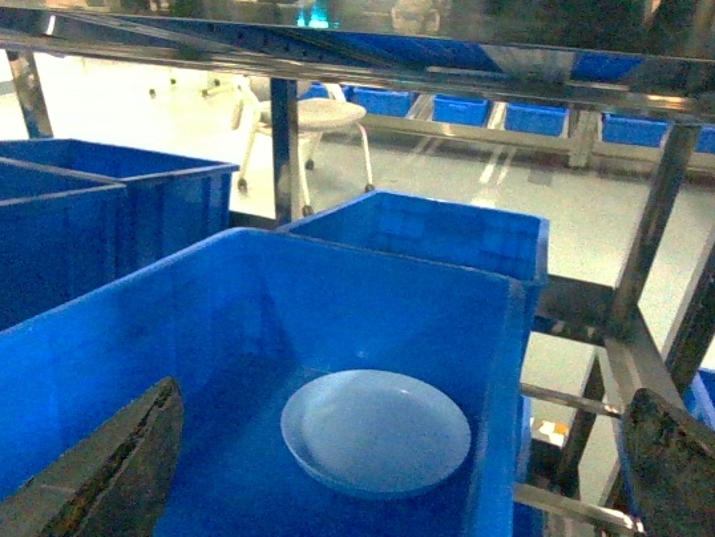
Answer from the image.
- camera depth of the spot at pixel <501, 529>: 23.5 centimetres
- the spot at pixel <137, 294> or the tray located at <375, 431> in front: The spot at pixel <137, 294>
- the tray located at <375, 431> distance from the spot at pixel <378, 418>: 2.1 centimetres
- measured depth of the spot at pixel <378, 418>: 55.2 centimetres
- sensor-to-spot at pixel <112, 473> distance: 7.6 centimetres
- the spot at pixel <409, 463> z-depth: 49.3 centimetres
